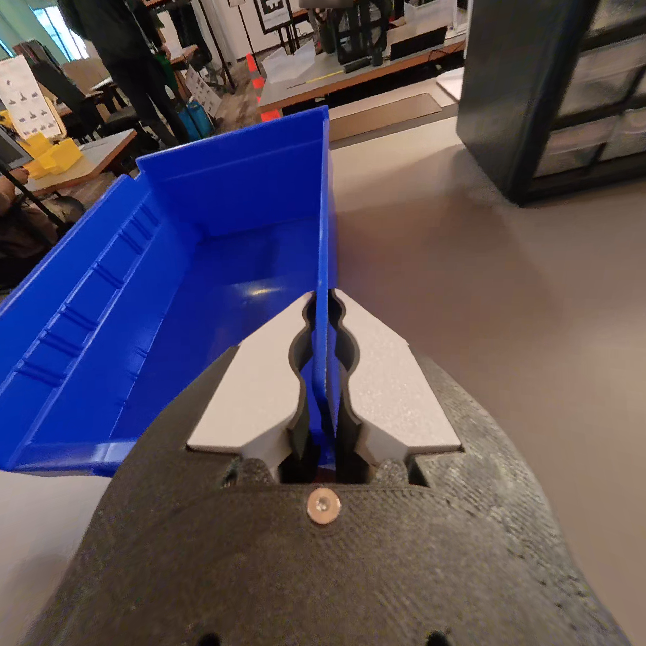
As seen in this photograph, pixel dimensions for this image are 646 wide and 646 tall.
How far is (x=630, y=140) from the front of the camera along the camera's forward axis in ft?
0.745

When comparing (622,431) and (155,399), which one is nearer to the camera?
(622,431)

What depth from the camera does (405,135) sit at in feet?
1.327

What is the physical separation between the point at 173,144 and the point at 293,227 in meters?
3.605

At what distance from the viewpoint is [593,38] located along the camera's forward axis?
0.579ft

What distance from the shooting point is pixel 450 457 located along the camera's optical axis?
62mm

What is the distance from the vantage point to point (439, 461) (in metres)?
0.062

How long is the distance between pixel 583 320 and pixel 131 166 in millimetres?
4285

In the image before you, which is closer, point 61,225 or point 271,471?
point 271,471

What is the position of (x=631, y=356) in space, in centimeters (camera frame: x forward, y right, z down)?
(16.6, 18.9, 2.1)

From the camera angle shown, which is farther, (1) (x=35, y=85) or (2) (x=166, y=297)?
(1) (x=35, y=85)

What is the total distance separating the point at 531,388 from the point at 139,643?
204 mm

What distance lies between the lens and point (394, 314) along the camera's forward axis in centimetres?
22.6

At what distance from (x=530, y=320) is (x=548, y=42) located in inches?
7.27

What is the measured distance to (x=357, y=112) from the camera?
502 millimetres

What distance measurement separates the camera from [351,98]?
57.67 inches

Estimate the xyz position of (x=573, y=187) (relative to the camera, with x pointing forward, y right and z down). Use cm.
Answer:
(24.5, 22.7, -12.3)

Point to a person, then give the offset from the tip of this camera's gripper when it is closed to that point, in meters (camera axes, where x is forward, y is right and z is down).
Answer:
[122, 52], offset (2.029, -1.616, -2.160)
